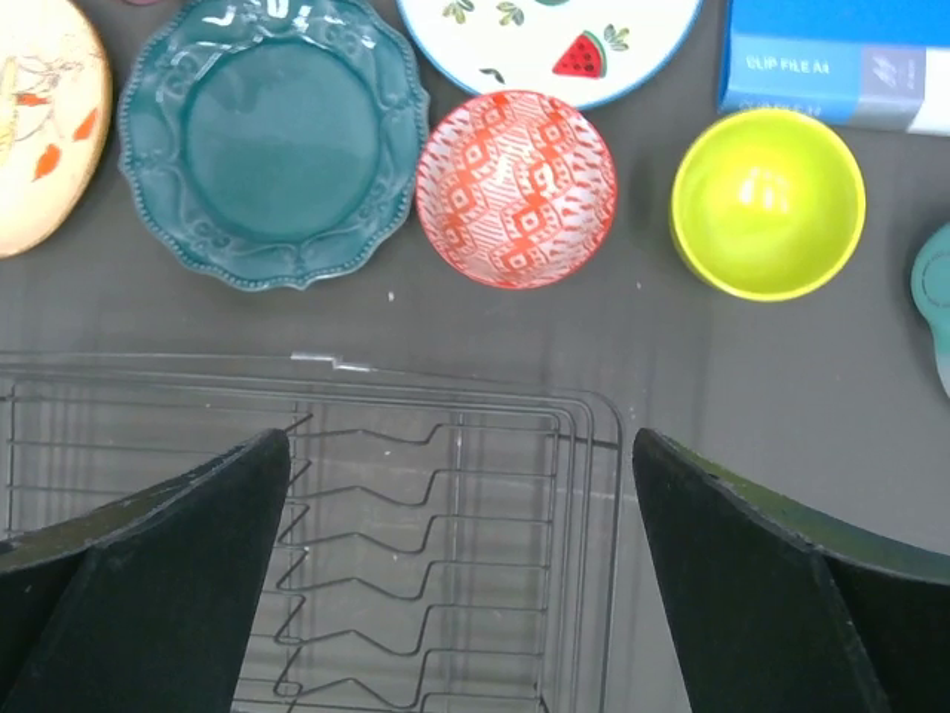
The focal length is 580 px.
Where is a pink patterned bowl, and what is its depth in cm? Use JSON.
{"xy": [515, 178], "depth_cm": 35.6}
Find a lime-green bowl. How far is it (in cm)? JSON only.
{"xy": [766, 211], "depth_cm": 36.9}
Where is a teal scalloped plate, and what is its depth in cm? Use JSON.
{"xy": [275, 115], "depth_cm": 39.2}
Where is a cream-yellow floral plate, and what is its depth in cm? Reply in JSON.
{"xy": [54, 67], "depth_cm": 39.0}
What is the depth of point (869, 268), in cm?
39.1
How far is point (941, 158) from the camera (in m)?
0.389
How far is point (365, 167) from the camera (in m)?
0.389
